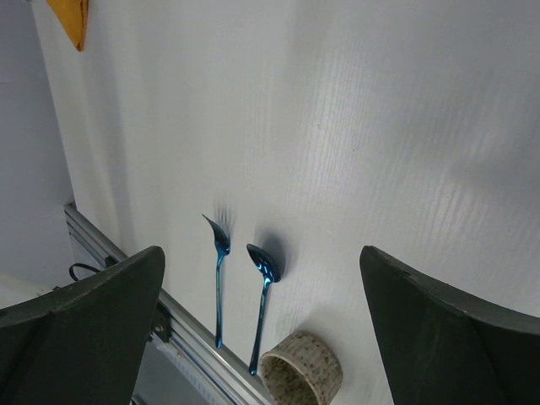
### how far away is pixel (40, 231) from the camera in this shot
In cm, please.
72.1

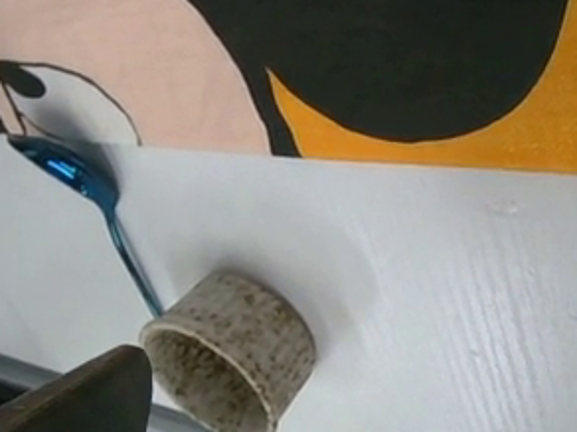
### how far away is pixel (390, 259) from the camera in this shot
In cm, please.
27.9

